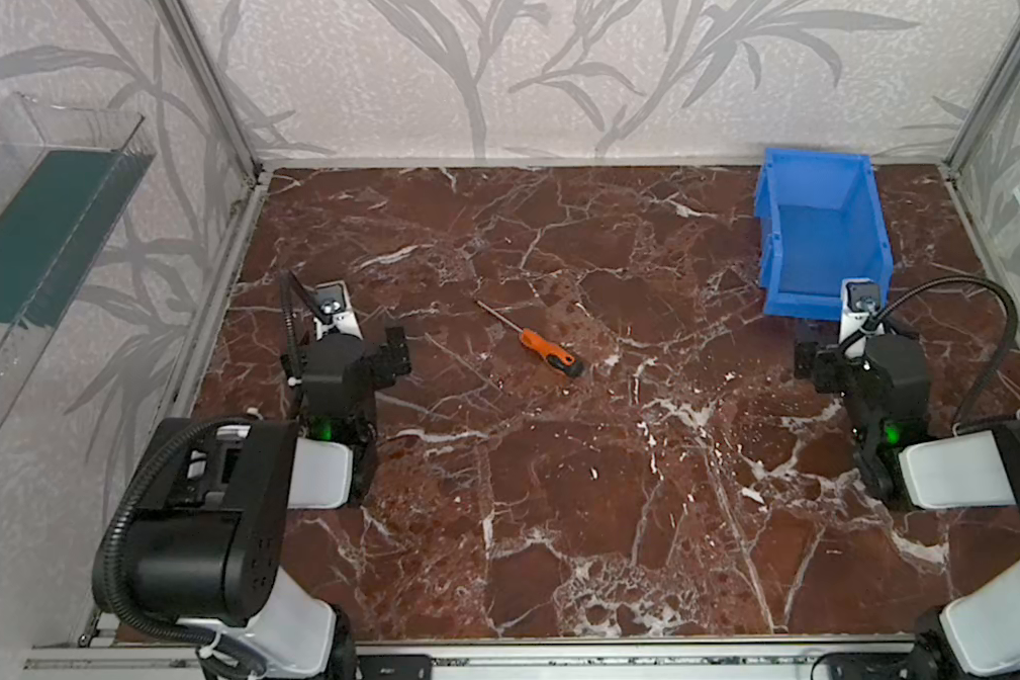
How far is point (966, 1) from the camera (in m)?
1.056
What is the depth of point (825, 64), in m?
1.140
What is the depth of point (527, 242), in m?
1.136
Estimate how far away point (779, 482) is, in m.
0.899
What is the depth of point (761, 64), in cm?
114.0
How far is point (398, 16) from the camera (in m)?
1.061
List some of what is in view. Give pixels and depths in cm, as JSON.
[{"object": "orange black handled screwdriver", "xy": [553, 354], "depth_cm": 98.1}, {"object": "blue plastic bin", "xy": [820, 226], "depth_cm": 114.8}]
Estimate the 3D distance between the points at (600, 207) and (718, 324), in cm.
27.0
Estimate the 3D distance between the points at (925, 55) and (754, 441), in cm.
64.5
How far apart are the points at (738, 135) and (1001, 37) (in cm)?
40.5
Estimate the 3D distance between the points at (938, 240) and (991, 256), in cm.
10.7
